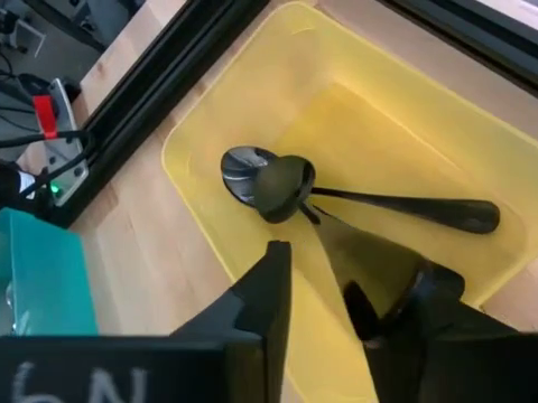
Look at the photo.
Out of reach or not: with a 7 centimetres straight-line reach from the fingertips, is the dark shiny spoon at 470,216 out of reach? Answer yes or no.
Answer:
Yes.
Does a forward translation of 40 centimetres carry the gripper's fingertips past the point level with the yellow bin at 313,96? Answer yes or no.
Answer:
Yes.
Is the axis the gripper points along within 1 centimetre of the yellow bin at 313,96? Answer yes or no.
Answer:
No.
